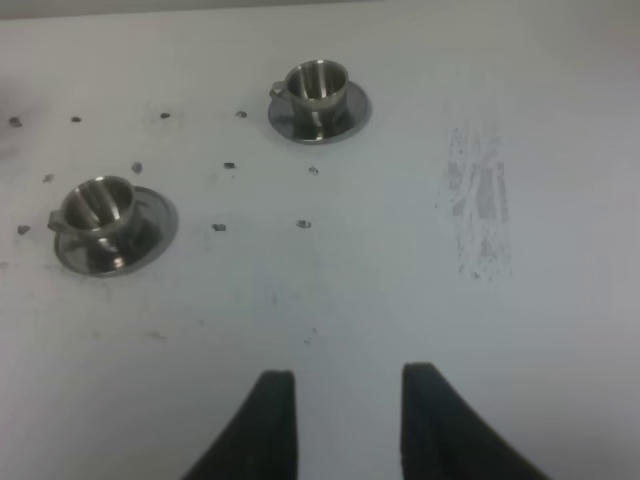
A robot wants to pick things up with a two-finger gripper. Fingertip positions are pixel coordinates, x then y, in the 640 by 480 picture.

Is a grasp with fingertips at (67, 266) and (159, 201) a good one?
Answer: Yes

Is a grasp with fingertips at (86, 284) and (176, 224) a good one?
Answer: No

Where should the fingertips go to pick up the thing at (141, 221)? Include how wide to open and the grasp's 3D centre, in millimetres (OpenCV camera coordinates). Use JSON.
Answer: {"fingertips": [[57, 258], [159, 208]], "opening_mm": 87, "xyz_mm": [-167, -9, 487]}

